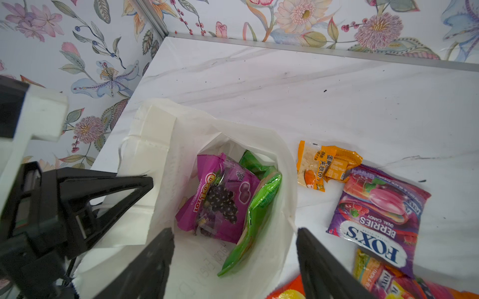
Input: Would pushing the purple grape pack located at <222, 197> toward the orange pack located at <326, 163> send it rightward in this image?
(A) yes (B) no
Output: (A)
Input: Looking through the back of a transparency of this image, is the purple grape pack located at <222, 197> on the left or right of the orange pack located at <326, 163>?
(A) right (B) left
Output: (A)
